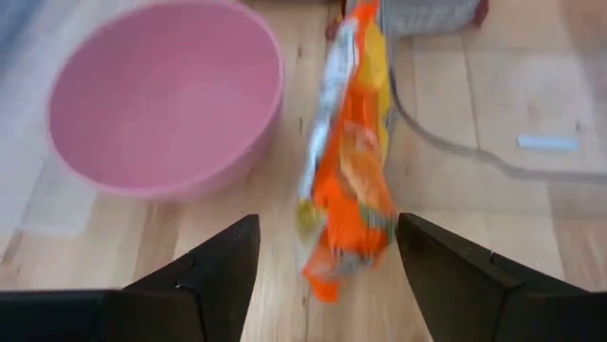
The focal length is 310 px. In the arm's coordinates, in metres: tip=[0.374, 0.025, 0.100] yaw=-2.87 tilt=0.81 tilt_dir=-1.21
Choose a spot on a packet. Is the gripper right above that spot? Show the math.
Packet: pixel (350, 161)
Where the gripper would land: (333, 227)
Gap right in the picture ≈ 0.007 m
Gap up in the picture ≈ 0.025 m
Picture right, in the arm's axes = (cos(yaw), sin(yaw)) = (cos(-2.87), sin(-2.87)) = (-0.963, -0.268)
Picture up, in the arm's axes = (-sin(yaw), cos(yaw)) = (0.268, -0.963)
Move = gap right · picture right + gap up · picture up = 0.007 · (-0.963, -0.268) + 0.025 · (0.268, -0.963) = (0.000, -0.026) m
New position = tip + move = (0.374, 0.025) + (0.000, -0.026) = (0.374, -0.001) m
Length of the move = √(0.000² + (-0.026)²) = 0.026 m
Lined up (within 0.02 m)? 0.026 ≥ 0.02, so no
